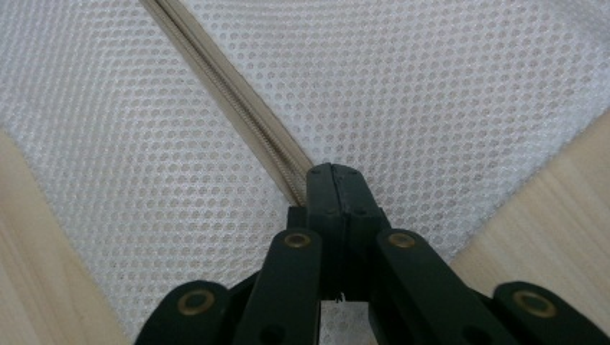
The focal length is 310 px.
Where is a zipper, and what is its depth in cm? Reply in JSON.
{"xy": [281, 154], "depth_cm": 10.2}
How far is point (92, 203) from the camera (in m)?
0.119
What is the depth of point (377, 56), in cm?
12.0
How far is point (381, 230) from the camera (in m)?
0.071
